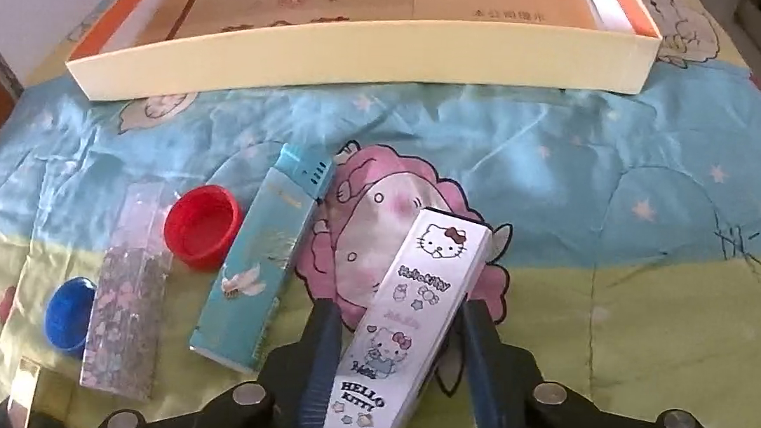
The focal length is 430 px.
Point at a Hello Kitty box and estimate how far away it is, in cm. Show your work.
Pixel: (409, 330)
Edge pixels: (366, 310), (441, 347)
Apparent span = sqrt((441 - 366)^2 + (347 - 310)^2) = 84 px
Physical span ≈ 2.4 cm
Depth = focal length * physical span / apparent span = 430 * 2.4 / 84 = 12.3 cm
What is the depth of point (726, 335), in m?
0.12
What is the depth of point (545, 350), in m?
0.12
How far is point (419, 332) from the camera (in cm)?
11.8
